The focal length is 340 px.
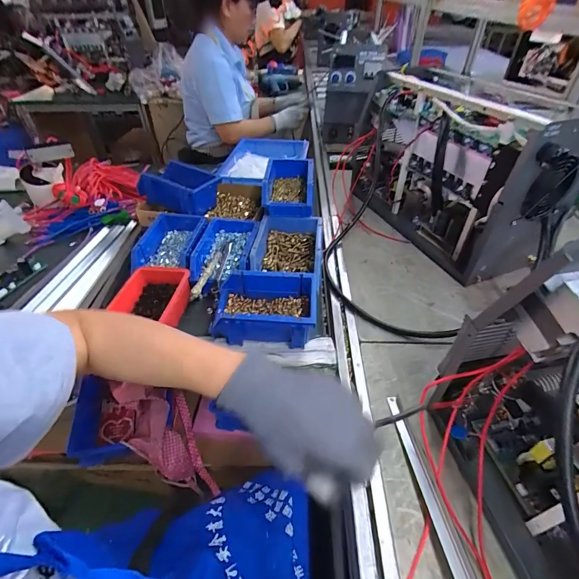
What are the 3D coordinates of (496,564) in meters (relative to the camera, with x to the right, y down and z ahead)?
(0.218, 0.290, 0.353)

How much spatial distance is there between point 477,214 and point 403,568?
0.570m

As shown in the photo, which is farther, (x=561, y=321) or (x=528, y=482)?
(x=528, y=482)

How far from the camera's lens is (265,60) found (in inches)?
82.46

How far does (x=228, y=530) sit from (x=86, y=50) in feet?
8.676

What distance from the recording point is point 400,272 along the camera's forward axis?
2.321 ft

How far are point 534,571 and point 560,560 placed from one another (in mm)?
30

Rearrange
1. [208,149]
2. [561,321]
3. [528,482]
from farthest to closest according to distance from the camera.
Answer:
1. [208,149]
2. [528,482]
3. [561,321]

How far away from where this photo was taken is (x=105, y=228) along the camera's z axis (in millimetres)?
752

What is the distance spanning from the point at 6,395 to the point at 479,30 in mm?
2491

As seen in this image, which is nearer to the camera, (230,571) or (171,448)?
(230,571)

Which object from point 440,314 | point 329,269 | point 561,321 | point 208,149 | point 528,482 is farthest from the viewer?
point 208,149

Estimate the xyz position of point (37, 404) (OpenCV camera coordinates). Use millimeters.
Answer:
(-182, 83, 242)

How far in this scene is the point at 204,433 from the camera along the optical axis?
0.765 metres

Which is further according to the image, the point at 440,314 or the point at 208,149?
the point at 208,149

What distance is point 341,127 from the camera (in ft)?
3.894

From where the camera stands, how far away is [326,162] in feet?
3.844

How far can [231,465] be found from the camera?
0.745 meters

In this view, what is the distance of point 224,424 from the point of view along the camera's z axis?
76.6 cm

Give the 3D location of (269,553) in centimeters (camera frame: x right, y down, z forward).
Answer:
(-2.7, 35.1, 44.7)

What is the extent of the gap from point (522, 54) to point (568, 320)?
7.395 ft

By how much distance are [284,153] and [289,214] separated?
453 millimetres

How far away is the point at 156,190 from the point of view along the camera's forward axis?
0.724 metres
